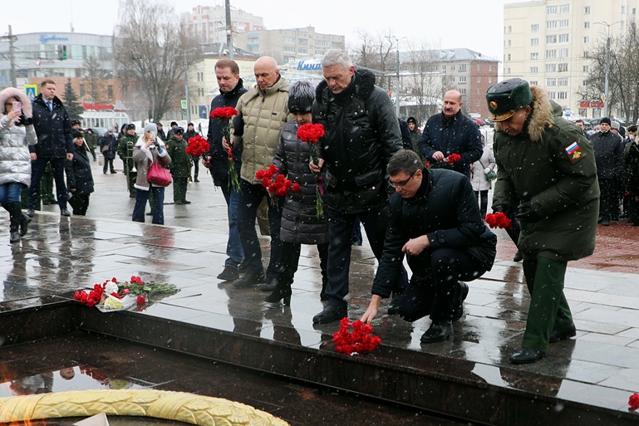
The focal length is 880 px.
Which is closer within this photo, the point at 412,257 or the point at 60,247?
the point at 412,257

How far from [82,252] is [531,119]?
21.2 feet

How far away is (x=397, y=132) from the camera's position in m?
6.36

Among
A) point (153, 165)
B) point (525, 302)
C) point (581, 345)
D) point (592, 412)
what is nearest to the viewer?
point (592, 412)

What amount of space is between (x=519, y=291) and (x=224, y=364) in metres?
2.84

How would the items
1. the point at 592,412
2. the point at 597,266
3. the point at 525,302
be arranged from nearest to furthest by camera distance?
the point at 592,412 < the point at 525,302 < the point at 597,266

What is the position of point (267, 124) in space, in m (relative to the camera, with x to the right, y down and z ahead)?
(-0.42, -0.72, 7.42)

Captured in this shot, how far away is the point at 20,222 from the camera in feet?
37.2

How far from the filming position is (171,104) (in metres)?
65.9

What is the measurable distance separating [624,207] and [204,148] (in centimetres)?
985

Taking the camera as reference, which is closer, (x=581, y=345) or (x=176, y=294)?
(x=581, y=345)

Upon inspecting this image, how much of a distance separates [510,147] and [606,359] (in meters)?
1.43

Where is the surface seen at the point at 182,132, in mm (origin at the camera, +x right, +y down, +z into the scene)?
(-3223, -1891, 21698)

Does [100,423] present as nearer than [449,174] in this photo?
Yes

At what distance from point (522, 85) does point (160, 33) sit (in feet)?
204

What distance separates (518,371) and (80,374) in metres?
3.02

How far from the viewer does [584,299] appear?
7212mm

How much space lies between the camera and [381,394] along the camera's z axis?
5.28 metres

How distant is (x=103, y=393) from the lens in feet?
17.4

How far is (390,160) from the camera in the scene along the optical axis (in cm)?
576

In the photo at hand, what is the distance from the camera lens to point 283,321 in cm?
649

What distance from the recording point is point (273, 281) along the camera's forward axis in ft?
25.3

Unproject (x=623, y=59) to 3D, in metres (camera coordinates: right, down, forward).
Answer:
(15.26, -7.73, 43.56)
